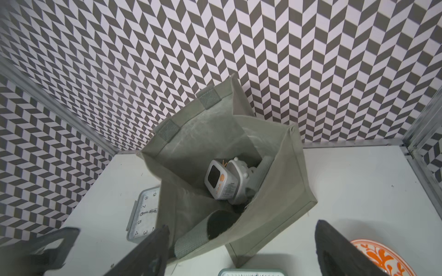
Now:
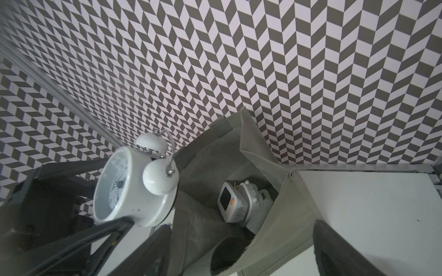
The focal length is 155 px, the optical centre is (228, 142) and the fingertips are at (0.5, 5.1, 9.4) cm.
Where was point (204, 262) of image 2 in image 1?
[197, 229]
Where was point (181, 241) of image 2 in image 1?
[170, 214]
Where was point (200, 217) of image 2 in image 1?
[189, 191]
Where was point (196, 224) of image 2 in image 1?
[185, 198]
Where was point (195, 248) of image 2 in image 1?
[185, 221]
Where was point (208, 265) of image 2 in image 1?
[203, 230]
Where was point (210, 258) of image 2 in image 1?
[204, 224]
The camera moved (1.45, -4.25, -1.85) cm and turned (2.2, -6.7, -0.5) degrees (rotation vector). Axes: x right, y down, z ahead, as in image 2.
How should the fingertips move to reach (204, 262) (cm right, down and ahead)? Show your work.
In image 1: (197, 229)
Lens distortion: small, but non-square pixels can throw off triangulation
Estimated depth ~ 20.4 cm
Right of the camera ~ -3.2 cm
Down from the camera ~ 14.7 cm
Offset = (right, down, depth) - fingertips = (-3.2, 14.7, 20.4) - (0.5, 5.1, 9.4) = (-3.7, 9.6, 11.0) cm
Between the fingers? no
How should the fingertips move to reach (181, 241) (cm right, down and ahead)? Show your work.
In image 1: (170, 214)
Lens distortion: small, but non-square pixels can throw off triangulation
Estimated depth ~ 24.7 cm
Right of the camera ~ -7.5 cm
Down from the camera ~ 14.8 cm
Offset = (right, down, depth) - fingertips = (-7.5, 14.8, 24.7) - (0.5, 5.1, 9.4) = (-8.0, 9.7, 15.3) cm
Between the fingers? no
